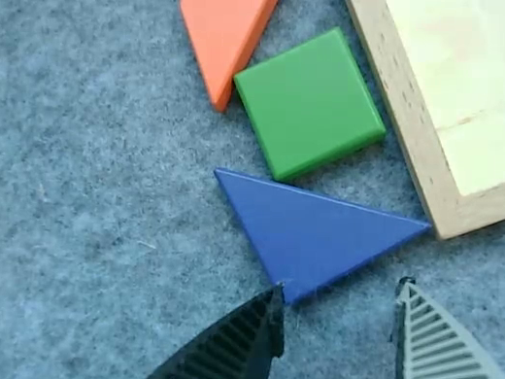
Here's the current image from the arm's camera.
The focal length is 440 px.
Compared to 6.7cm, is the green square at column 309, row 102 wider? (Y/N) N
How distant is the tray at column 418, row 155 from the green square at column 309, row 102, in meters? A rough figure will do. 0.03
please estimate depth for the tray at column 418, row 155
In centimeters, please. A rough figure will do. 12
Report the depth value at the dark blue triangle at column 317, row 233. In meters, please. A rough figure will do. 0.12
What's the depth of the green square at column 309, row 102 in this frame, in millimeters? 127
